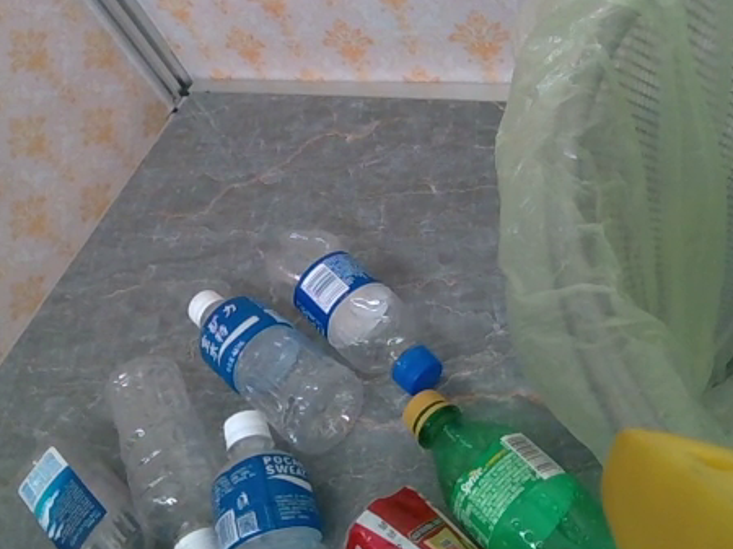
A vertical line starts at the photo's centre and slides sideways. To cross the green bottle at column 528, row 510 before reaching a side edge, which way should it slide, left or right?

Right

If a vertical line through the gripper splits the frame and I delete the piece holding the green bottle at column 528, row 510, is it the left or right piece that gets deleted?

Right

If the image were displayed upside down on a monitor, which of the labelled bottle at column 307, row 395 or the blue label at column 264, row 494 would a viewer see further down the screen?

The labelled bottle

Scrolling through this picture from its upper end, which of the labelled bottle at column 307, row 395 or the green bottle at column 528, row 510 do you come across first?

The labelled bottle

